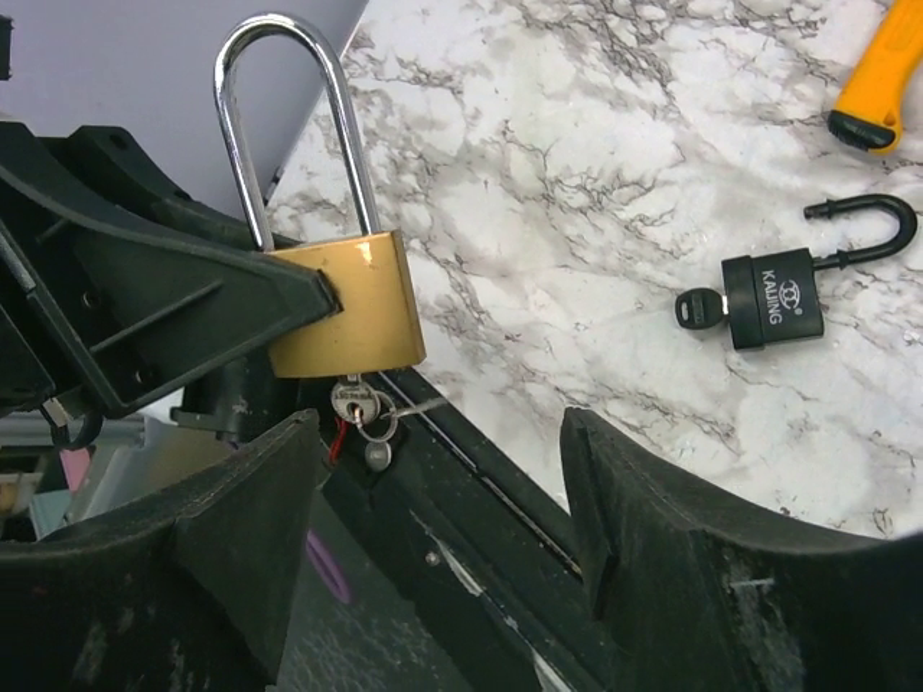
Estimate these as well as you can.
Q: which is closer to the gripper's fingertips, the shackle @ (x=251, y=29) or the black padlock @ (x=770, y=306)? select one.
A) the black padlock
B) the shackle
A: B
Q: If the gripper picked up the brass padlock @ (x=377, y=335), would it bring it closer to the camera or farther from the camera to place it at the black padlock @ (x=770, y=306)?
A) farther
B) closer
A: A
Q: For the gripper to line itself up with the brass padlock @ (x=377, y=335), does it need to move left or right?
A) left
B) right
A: A
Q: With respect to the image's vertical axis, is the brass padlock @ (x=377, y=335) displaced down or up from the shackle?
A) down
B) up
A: A
